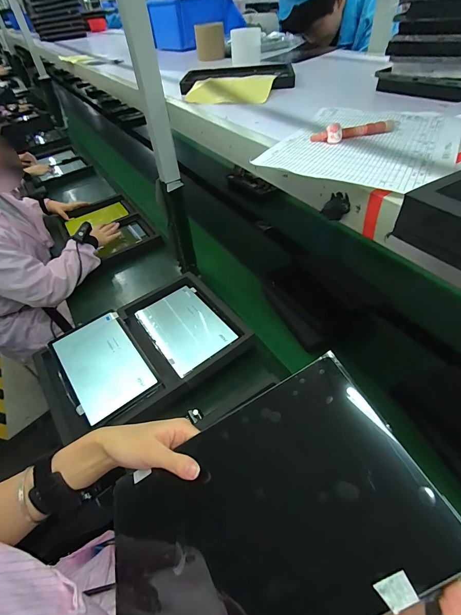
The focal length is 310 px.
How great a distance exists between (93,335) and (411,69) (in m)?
0.845

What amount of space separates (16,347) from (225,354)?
2.882 ft

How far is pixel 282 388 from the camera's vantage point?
0.297 meters

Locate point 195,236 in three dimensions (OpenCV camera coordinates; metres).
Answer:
(-0.125, -0.253, 1.106)

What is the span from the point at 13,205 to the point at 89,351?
0.710 m

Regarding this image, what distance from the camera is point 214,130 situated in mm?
523

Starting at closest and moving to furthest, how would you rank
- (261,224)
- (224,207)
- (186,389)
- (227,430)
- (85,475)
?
(227,430)
(85,475)
(186,389)
(261,224)
(224,207)

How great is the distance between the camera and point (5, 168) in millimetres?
1406

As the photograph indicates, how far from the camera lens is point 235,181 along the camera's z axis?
1452mm

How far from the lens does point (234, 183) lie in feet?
4.795

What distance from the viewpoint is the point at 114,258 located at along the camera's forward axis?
41.35 inches

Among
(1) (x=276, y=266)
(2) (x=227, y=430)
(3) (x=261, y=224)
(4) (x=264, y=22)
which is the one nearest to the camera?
(2) (x=227, y=430)

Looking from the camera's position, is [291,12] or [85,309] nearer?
[85,309]

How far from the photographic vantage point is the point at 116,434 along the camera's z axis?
12.84 inches

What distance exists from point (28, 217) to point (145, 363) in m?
0.806

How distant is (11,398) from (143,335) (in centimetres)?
135.1

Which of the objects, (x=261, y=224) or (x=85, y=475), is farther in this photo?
(x=261, y=224)

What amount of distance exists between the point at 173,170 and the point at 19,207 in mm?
683

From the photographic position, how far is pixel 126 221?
48.34 inches

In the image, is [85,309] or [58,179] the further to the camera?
[58,179]

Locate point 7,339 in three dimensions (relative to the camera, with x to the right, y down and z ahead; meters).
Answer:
(-0.778, 0.113, 1.084)

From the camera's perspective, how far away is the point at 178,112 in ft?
2.084

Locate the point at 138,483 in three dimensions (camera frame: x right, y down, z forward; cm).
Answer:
(-9.1, 17.4, 30.5)
